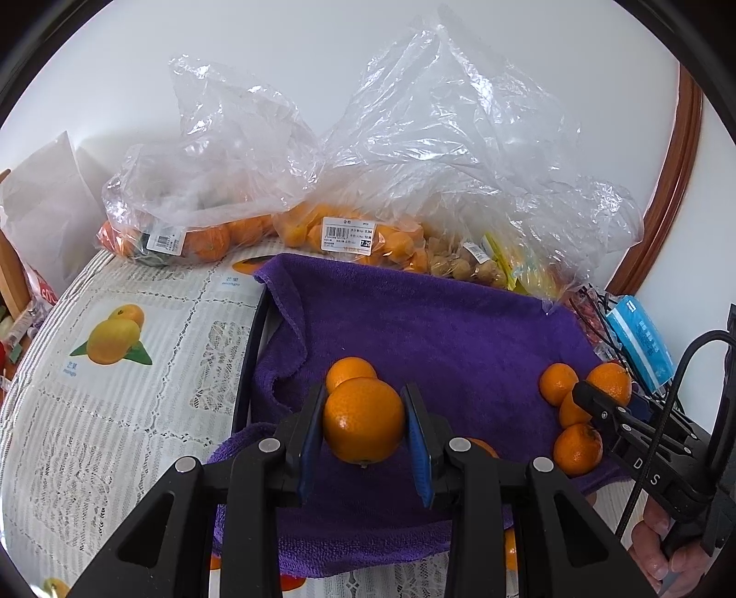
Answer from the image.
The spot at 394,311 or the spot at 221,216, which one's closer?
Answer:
The spot at 221,216
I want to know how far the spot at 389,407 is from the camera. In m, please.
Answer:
Roughly 0.097 m
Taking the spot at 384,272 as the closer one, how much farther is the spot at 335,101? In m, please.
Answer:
Roughly 0.038 m
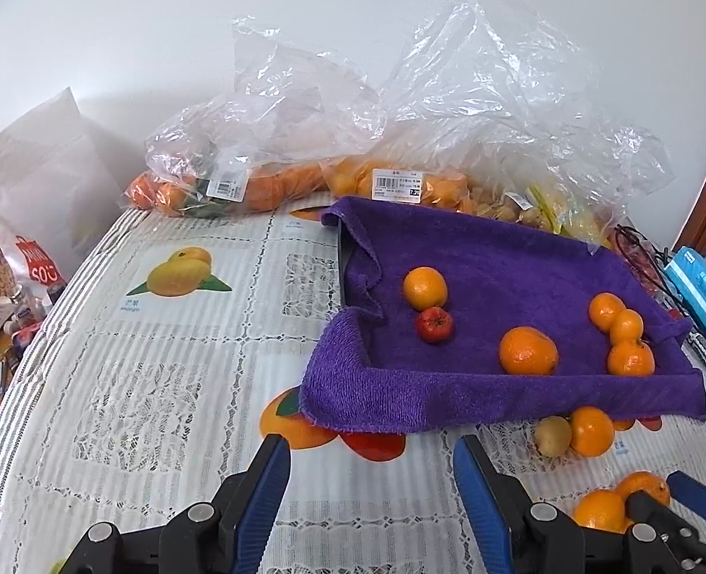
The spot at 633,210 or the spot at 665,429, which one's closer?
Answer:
The spot at 665,429
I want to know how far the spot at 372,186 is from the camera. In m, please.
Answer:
Roughly 0.399 m
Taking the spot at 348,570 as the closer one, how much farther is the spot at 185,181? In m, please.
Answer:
Roughly 0.185 m
